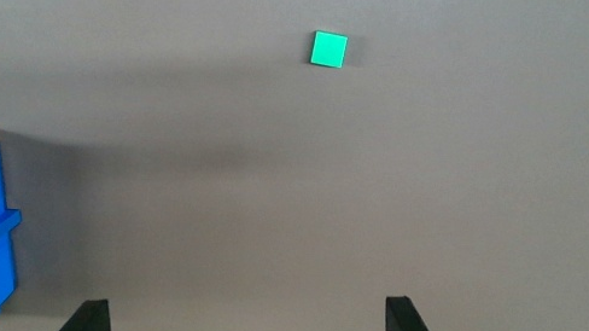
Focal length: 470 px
is the green cube more right than the gripper fingers
1. Yes 2. No
1.
How far ahead of the fingertips is the green cube, measured along the gripper's pointing direction?
1. 37.3 centimeters 2. 76.6 centimeters
1.
To have my jaws aim straight at the green cube, which way in my camera view: up or down?
1. up 2. down
1.
